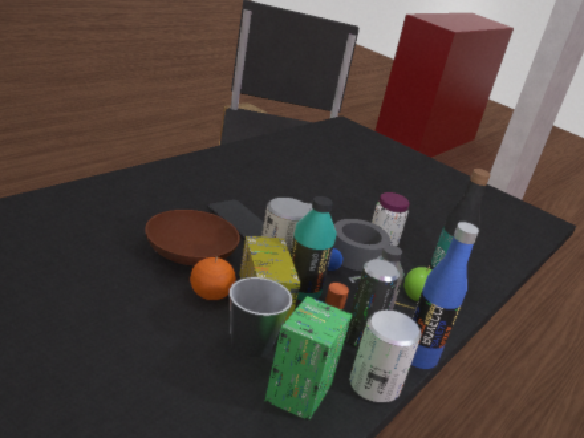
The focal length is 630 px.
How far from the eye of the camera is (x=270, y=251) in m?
0.983

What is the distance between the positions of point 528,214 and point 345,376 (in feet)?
2.788

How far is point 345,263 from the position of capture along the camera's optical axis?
1.126 metres

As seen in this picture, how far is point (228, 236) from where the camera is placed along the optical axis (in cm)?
110.3

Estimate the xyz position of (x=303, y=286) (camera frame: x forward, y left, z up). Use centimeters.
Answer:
(100.1, -1.9, -10.8)

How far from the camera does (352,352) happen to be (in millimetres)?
920

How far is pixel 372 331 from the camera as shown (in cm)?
79.7

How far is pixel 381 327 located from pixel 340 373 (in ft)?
0.382

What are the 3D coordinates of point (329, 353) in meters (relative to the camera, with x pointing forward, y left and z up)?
(0.743, -0.046, -0.162)

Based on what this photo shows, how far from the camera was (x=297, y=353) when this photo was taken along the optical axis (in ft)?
2.460

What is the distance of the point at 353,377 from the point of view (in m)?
0.843

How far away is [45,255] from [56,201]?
0.564 feet

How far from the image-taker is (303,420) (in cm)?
78.5

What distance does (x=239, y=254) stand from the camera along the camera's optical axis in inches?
43.42

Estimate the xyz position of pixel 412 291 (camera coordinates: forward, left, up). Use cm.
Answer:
(104.8, -20.5, -12.4)
